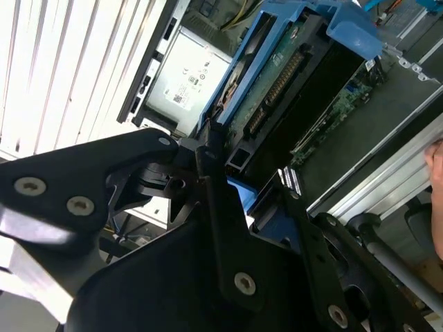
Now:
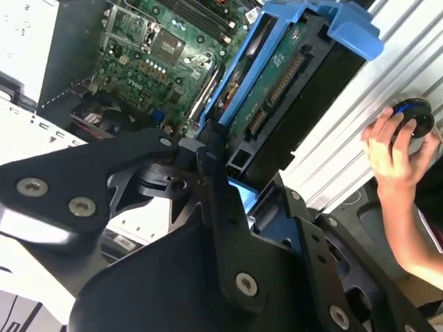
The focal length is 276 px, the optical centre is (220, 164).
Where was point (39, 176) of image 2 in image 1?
on the gripper
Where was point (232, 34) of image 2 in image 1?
hidden
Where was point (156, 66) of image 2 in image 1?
hidden
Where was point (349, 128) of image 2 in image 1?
[415, 146]
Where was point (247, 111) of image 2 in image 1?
moved
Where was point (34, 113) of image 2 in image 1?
hidden
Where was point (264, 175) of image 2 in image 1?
moved
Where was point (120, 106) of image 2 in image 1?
hidden
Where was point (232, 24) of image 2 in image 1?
hidden
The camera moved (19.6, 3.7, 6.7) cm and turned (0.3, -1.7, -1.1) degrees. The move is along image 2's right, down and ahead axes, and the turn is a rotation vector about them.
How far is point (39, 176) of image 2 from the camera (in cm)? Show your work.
Match in image 1: it moves with the camera, so can't triangulate
Estimated depth ≈ 6.8 cm
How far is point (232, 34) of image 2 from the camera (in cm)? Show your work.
Match in image 1: hidden, so can't triangulate
Estimated depth ≈ 39.6 cm
